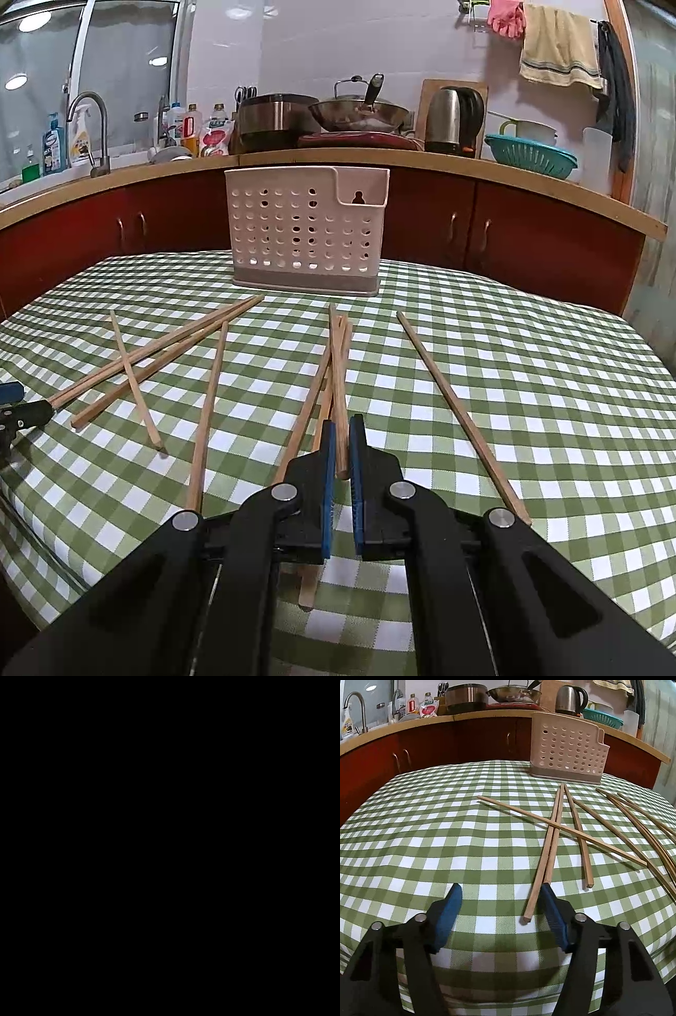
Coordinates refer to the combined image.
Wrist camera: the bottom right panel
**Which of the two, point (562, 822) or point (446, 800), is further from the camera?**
Point (446, 800).

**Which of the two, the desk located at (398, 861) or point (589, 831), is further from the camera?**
Point (589, 831).

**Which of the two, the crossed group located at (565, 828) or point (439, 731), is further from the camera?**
Point (439, 731).

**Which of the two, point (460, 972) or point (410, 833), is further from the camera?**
Point (410, 833).

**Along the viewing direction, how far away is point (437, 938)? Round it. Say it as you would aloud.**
Six centimetres.

